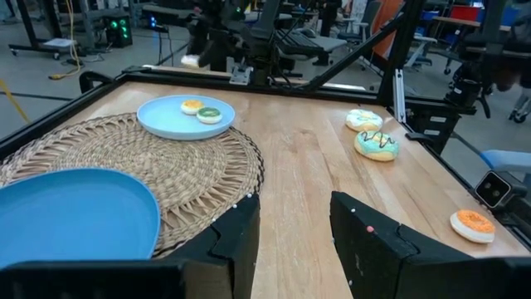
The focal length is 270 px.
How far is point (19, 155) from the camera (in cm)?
39.2
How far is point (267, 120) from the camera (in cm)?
59.5
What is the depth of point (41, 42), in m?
3.370
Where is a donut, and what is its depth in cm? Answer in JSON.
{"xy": [473, 225], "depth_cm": 33.9}
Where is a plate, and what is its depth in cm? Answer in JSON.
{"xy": [167, 123], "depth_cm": 51.3}
